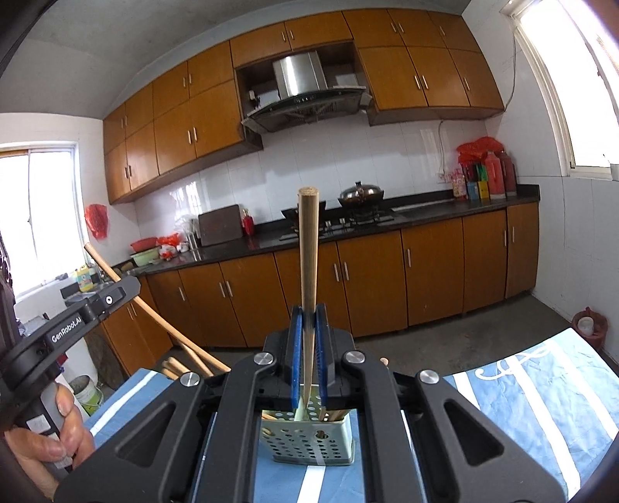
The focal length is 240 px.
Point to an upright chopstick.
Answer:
[308, 255]

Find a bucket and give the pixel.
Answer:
(86, 391)

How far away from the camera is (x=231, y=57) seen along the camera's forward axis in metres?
1.305

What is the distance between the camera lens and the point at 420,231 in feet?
4.208

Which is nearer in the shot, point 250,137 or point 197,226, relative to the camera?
point 250,137

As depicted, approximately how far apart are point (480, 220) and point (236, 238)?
72.95 inches

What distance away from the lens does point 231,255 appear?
1.463m

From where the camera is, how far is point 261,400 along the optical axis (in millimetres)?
61

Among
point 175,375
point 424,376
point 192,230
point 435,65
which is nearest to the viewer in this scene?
point 424,376

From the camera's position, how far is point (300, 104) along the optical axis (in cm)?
132.3

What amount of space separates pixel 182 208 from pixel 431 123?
2.391 meters

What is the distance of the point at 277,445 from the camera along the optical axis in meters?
0.254

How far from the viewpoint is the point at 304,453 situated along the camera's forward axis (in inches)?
9.86

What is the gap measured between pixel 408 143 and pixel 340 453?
199.1 centimetres

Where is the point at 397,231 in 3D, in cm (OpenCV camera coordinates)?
(50.5, -11.6, 130.2)

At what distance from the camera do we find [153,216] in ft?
6.990

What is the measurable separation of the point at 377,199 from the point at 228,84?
1376 mm

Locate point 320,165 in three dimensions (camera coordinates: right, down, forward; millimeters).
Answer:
(86, -680, 1815)

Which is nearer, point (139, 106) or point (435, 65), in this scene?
point (435, 65)
